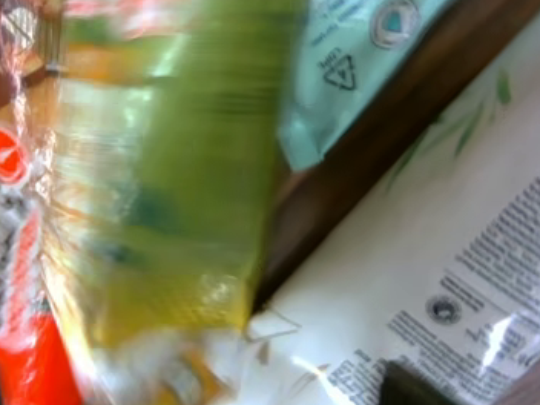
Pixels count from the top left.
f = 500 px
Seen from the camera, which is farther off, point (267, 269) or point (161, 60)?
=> point (267, 269)
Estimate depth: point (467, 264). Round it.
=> 14cm
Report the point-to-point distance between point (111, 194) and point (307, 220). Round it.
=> 8cm
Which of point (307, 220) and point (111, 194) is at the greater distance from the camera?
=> point (307, 220)
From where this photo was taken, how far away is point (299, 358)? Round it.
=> 16cm
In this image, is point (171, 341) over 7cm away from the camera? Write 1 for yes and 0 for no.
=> 1
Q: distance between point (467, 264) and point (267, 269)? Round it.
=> 7cm
